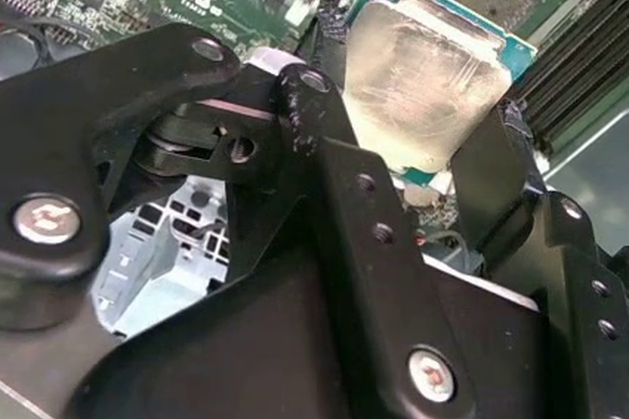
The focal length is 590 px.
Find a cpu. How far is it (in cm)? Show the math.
Position in the image: (425, 85)
Opposite edges: (346, 39), (481, 118)
Span in pixels = √((481 − 346)² + (118 − 39)²) = 156 px
True span ≈ 4.0 cm
Distance = focal length × true span / span in pixels = 590 × 4.0 / 156 = 15.1 cm
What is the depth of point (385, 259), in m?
0.07
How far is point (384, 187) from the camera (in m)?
0.09
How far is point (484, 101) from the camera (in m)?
0.15
